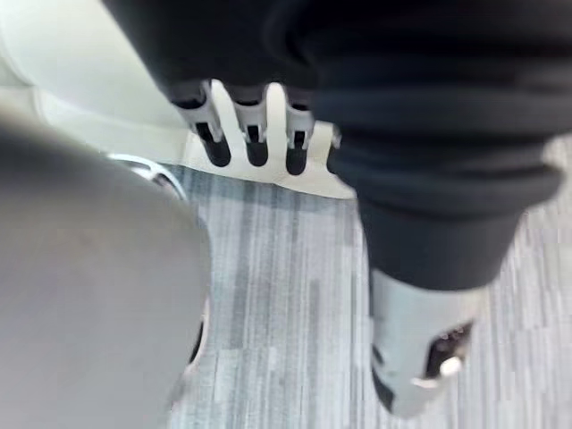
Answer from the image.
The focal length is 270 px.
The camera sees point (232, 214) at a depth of 61.2 cm.
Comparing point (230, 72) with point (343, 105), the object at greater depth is point (230, 72).
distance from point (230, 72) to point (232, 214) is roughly 51.8 cm
